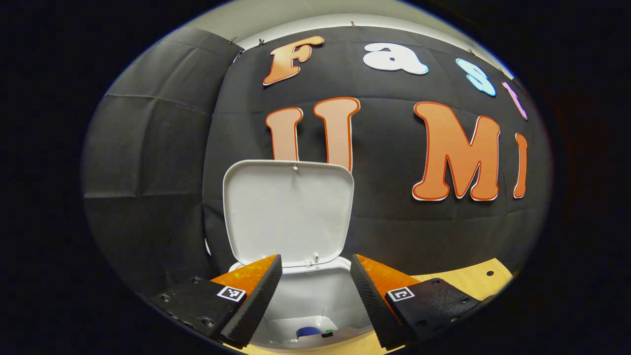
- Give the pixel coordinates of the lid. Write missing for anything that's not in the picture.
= (289, 212)
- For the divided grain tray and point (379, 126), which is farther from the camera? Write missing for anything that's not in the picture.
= missing
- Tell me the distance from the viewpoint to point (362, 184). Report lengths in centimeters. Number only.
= 42.2
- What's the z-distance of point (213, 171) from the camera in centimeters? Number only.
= 55.6
